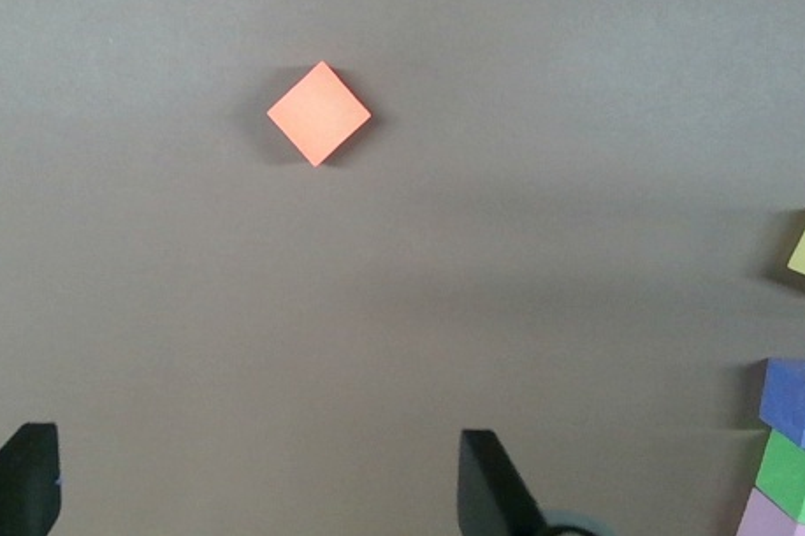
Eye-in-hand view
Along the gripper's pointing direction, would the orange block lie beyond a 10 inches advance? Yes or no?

yes

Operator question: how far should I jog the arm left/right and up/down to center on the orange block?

The lateral and vertical move bringing the gripper in line with the orange block is 0.9 inches right and 4.1 inches up.

